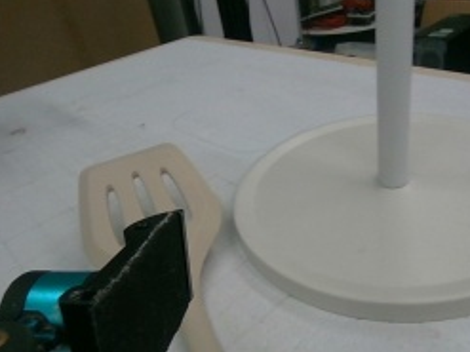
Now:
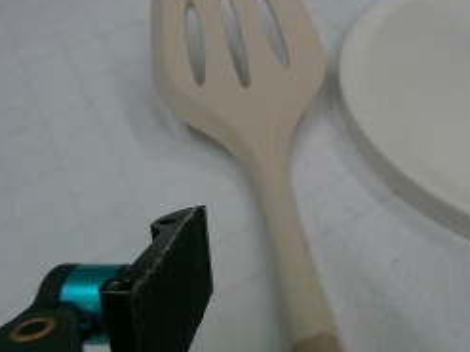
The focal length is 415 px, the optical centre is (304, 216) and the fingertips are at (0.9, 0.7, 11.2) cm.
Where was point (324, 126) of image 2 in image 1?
[229, 258]
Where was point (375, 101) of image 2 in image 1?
[263, 231]
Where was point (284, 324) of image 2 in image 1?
out of view
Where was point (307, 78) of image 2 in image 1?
[208, 223]
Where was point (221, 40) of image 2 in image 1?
[137, 209]
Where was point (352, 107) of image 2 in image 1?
[246, 239]
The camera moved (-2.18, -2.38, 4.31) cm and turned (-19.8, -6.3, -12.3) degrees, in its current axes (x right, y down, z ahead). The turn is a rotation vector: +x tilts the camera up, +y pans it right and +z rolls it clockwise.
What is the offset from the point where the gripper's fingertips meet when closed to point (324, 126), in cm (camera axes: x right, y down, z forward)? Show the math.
Same point in image 1: (229, 258)
Lens distortion: small
With the camera's turn undone = (229, 258) rotated by (19.8, 6.3, 12.3) degrees = (282, 101)
Disparity in x = 282 - 324 = -42 px
Pixels from centre = 282 - 304 = -22 px
Depth = (focal length × move right - pixels from centre × move ahead) / disparity = (415 × (-2.18) - (-22) × 4.31) / (-42) = (-904.7 - (-94.82)) / (-42) = -809.88 / (-42) = 19.3 cm
Right of the camera = (x - centre x) × depth / focal length = (324 - 304) × 19.3 / 415 = 0.9 cm
Down from the camera = (y - centre y) × depth / focal length = (126 - 216) × 19.3 / 415 = -4.2 cm
Offset = (right, down, depth) - fingertips = (0.9, -4.2, 19.3) - (0.9, 0.7, 11.2) = (0.0, -4.9, 8.1) cm
Would closing now pinch that exact spot? no
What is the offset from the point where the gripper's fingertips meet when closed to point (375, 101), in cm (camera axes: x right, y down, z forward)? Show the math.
Same point in image 1: (263, 231)
Lens distortion: small
With the camera's turn undone = (263, 231) rotated by (19.8, 6.3, 12.3) degrees = (322, 80)
Disparity in x = 322 - 375 = -53 px
Pixels from centre = 322 - 304 = 18 px
Depth = (focal length × move right - pixels from centre × move ahead) / disparity = (415 × (-2.18) - 18 × 4.31) / (-53) = (-904.7 - 77.58) / (-53) = -982.28 / (-53) = 18.5 cm
Right of the camera = (x - centre x) × depth / focal length = (375 - 304) × 18.5 / 415 = 3.2 cm
Down from the camera = (y - centre y) × depth / focal length = (101 - 216) × 18.5 / 415 = -5.1 cm
Offset = (right, down, depth) - fingertips = (3.2, -5.1, 18.5) - (0.9, 0.7, 11.2) = (2.3, -5.8, 7.3) cm
Would closing now pinch that exact spot? no
